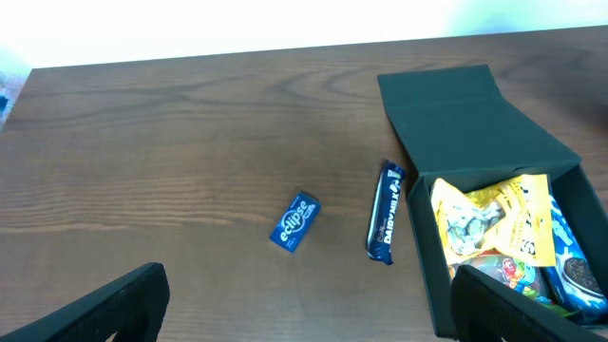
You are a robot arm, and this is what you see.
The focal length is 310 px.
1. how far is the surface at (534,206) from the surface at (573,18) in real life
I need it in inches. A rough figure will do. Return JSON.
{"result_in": 18}
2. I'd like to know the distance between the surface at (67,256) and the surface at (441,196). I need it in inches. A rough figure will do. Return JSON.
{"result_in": 21}
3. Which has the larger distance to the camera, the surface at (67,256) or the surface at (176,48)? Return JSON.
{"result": "surface at (176,48)"}
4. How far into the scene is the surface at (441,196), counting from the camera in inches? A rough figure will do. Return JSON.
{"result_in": 15}
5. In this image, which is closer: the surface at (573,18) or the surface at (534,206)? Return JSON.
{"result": "surface at (534,206)"}
